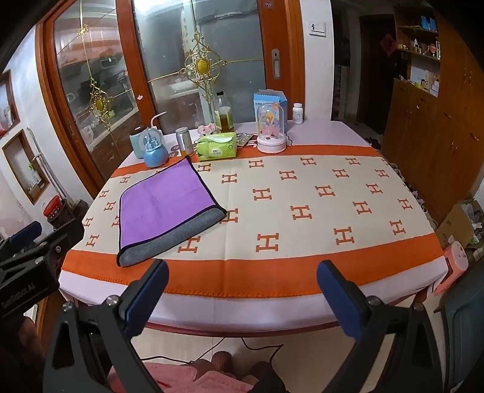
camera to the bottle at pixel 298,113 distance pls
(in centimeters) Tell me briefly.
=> 77.8cm, roughly.
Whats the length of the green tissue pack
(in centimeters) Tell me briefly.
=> About 14.2cm, I think.
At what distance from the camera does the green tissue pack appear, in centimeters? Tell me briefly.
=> Somewhere near 59.8cm.
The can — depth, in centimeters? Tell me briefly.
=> Close to 62.8cm.
